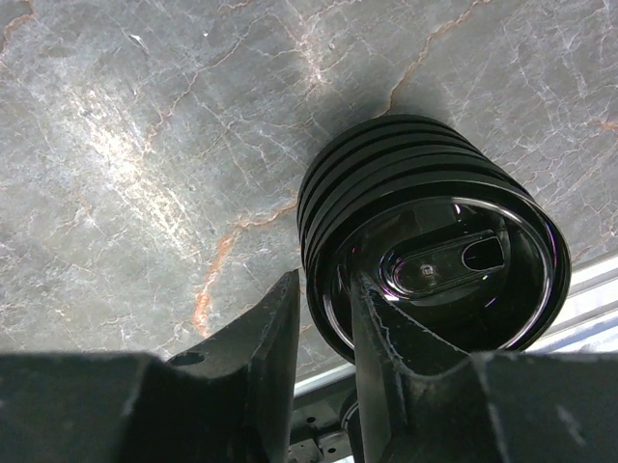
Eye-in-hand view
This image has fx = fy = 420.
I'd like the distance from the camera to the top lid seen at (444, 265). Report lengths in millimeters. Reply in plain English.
In this image, the depth of the top lid seen at (444, 265) is roughly 155 mm.
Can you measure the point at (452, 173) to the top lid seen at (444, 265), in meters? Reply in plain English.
Between the point at (452, 173) and the top lid seen at (444, 265), the distance is 0.041 m.
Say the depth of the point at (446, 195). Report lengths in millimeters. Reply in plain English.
The distance from the camera to the point at (446, 195) is 128 mm.
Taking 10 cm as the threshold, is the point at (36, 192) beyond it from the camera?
Yep.
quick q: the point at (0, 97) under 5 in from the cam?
Nope.
